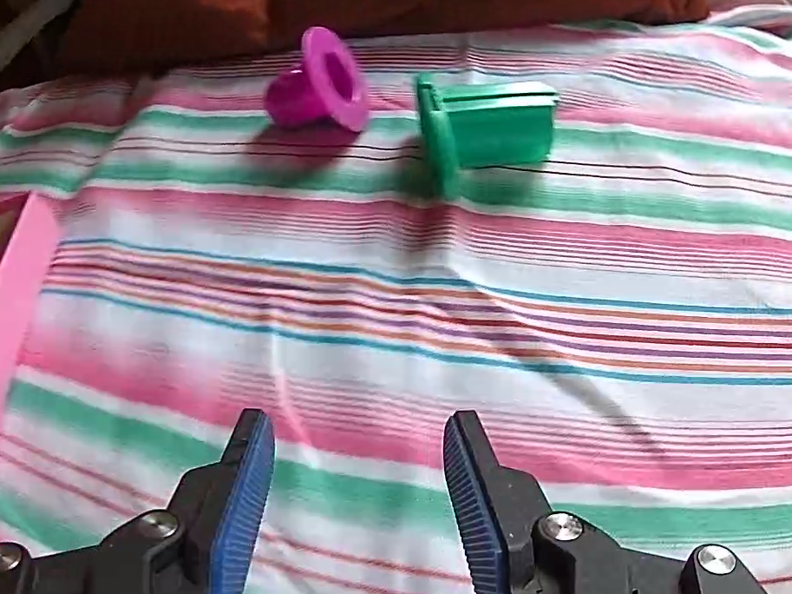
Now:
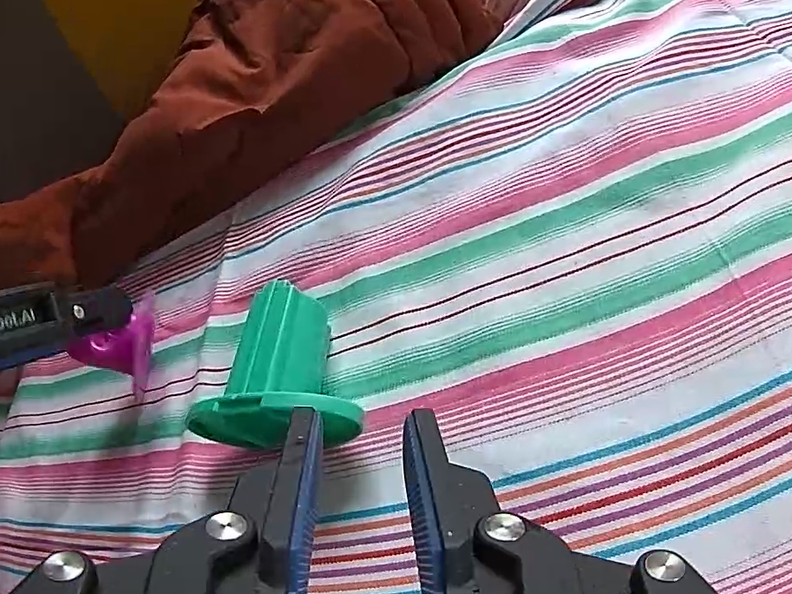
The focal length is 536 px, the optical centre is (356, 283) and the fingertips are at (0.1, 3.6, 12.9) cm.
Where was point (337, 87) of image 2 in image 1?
out of view
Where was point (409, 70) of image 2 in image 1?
[647, 6]
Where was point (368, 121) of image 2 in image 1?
[606, 25]
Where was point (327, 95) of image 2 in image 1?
out of view
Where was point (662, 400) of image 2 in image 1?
out of view
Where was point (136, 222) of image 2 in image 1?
[363, 4]
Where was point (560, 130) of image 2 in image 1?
[778, 108]
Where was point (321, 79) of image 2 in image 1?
out of view
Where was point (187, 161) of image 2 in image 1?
out of view
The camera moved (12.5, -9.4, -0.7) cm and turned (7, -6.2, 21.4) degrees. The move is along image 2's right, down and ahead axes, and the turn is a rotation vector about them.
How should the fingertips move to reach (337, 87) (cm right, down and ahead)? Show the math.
In image 1: out of view, so can't triangulate
Estimated depth ≈ 30.4 cm
Right of the camera ≈ -1.1 cm
Down from the camera ≈ -11.7 cm
From the fingertips = (right, down, depth) − fingertips = (-1.1, -11.7, 30.4) − (0.1, 3.6, 12.9) = (-1.2, -15.3, 17.5) cm
Would the fingertips close on that exact spot? no
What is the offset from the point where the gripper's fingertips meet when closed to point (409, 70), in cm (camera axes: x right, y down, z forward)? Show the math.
In image 1: (647, 6)
Lens distortion: too large to triangulate
Estimated depth ≈ 31.1 cm
Right of the camera ≈ 3.3 cm
Down from the camera ≈ -13.1 cm
From the fingertips = (right, down, depth) − fingertips = (3.3, -13.1, 31.1) − (0.1, 3.6, 12.9) = (3.2, -16.7, 18.2) cm
Would the fingertips close on that exact spot? no
